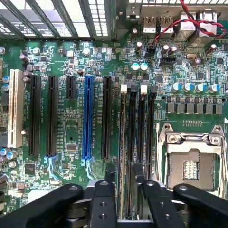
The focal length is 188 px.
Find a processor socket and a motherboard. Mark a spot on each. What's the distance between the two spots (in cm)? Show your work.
Processor socket: at (191, 164), depth ≈ 20.5 cm
Motherboard: at (70, 132), depth ≈ 21.3 cm
Difference across the image ≈ 13.8 cm
Depth difference = 21.3 - 20.5 = 0.8 cm
Distance = sqrt(difference across the image^2 + depth difference^2) = sqrt(13.8^2 + 0.8^2) = 13.8 cm
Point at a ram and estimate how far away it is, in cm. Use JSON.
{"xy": [123, 132], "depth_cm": 20.8}
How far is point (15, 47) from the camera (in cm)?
21.6
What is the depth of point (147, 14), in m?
0.189
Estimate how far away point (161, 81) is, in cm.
20.9
